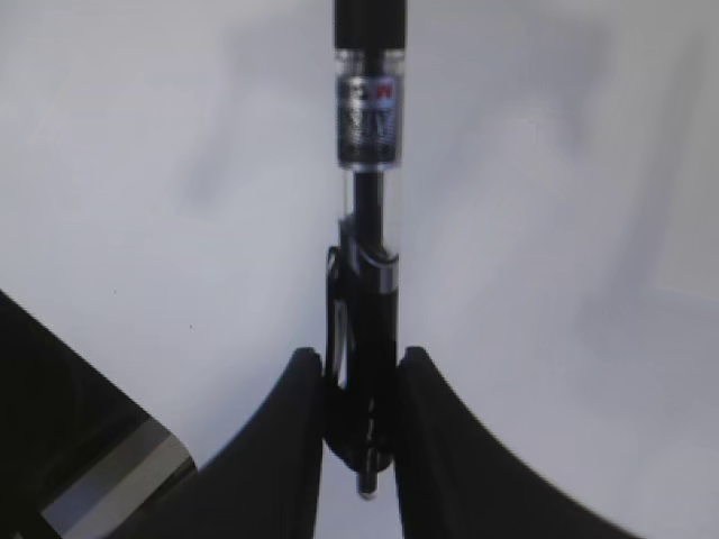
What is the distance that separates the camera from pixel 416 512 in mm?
88

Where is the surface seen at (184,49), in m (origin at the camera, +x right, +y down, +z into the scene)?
(-0.077, -0.087, 0.242)

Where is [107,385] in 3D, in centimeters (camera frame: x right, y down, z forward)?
(-13.4, 7.2, 29.2)

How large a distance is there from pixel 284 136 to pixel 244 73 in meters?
0.03

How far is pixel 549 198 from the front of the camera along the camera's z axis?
0.821 ft

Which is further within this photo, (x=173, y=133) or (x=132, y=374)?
(x=132, y=374)

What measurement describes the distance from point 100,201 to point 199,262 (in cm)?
5.3

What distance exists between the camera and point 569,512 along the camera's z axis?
0.06 metres

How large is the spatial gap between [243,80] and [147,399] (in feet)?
0.53

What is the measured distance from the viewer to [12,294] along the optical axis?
270mm

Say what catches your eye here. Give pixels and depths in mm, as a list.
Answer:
- pen [370,168]: 100 mm

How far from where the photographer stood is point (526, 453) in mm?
277

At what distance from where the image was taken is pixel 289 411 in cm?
8.9

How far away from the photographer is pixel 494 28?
23.6 centimetres

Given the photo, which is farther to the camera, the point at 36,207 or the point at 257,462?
the point at 36,207

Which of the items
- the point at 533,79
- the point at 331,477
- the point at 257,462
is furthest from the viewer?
the point at 331,477

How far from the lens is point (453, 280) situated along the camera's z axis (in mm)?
260

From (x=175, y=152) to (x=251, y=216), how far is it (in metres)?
0.04
